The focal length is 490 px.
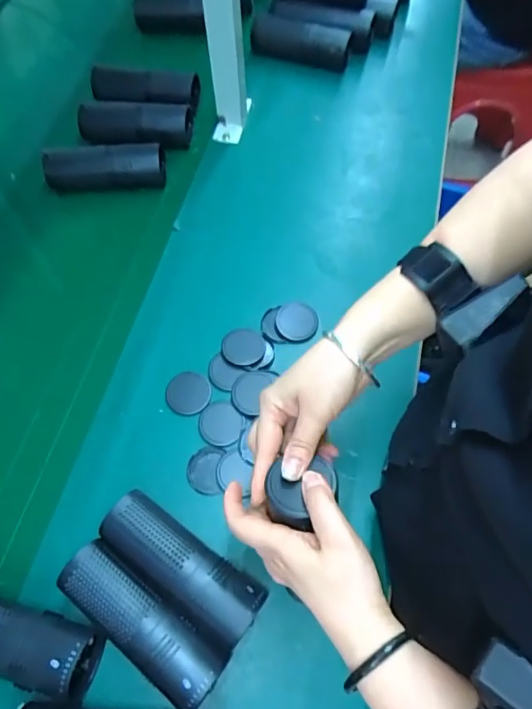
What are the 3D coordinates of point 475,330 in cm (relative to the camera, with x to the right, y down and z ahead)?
(14.3, -1.6, 33.8)

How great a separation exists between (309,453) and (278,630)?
207 millimetres

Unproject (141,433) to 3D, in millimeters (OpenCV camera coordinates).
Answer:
(-138, 87, 549)

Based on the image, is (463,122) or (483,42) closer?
(483,42)

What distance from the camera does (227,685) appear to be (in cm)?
44.3

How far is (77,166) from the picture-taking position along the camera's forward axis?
68.4 cm

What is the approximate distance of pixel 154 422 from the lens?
554 millimetres

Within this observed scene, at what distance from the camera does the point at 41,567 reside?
49.5cm

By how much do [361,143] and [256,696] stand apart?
0.71 meters

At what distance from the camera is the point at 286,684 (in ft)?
1.44

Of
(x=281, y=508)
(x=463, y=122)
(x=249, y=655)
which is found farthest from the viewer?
(x=463, y=122)

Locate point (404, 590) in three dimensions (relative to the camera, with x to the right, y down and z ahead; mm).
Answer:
(101, 173, 362)

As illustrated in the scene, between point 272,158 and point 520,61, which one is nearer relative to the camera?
point 272,158

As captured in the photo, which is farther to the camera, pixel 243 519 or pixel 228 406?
pixel 228 406

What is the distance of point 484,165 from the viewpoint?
6.350 ft

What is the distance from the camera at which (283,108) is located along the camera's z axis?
78.6 centimetres

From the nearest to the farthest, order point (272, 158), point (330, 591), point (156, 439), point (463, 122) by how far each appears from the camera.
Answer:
point (330, 591) < point (156, 439) < point (272, 158) < point (463, 122)

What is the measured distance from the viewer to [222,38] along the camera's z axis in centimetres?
69.3

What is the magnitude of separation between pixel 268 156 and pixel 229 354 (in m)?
0.34

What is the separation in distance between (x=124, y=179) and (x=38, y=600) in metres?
0.54

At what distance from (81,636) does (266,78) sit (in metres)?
0.80

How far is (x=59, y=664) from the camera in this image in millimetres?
404

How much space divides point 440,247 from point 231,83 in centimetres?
53.9
